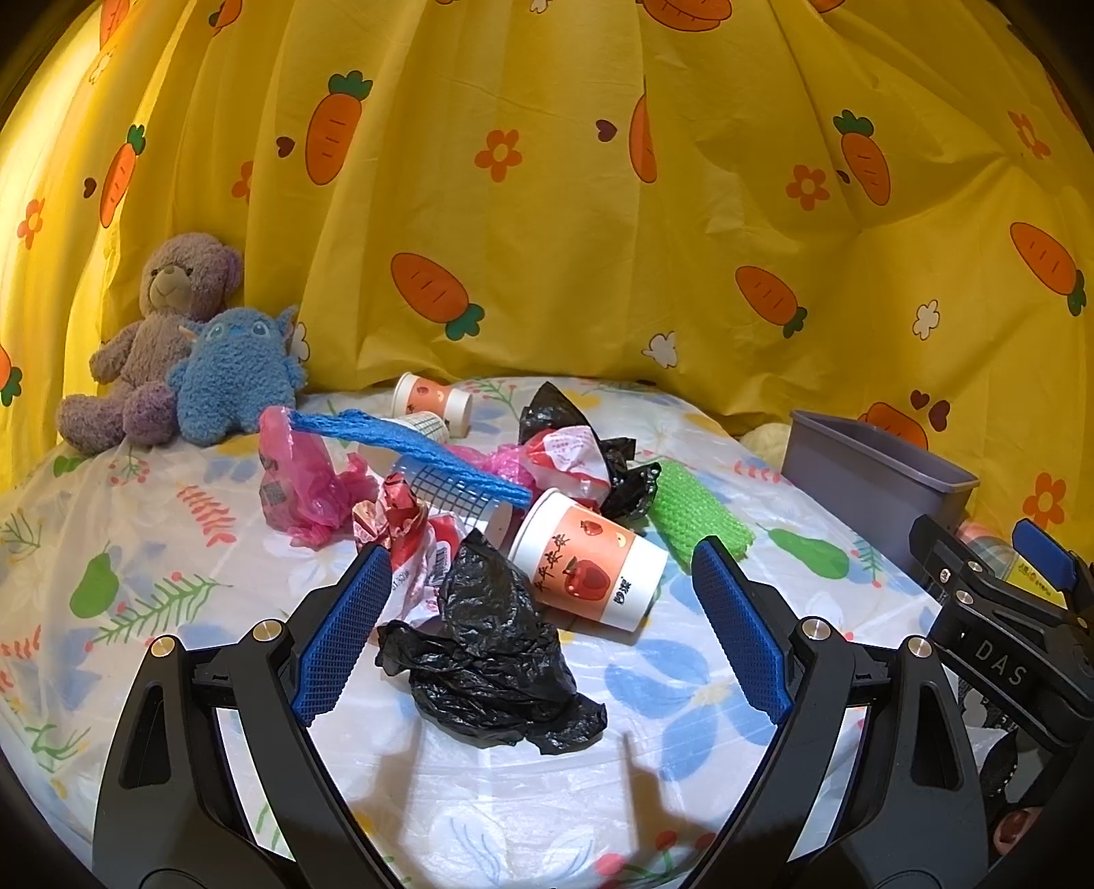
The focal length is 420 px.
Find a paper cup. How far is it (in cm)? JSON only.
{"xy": [586, 566], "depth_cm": 21.5}
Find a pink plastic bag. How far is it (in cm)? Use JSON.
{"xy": [309, 501], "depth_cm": 25.9}
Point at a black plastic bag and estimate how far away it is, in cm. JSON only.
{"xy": [496, 677], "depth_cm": 15.8}
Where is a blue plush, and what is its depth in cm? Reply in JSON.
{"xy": [241, 368], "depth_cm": 41.1}
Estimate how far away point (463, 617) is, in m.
0.173
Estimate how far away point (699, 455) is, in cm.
46.6
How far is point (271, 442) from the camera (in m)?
0.255
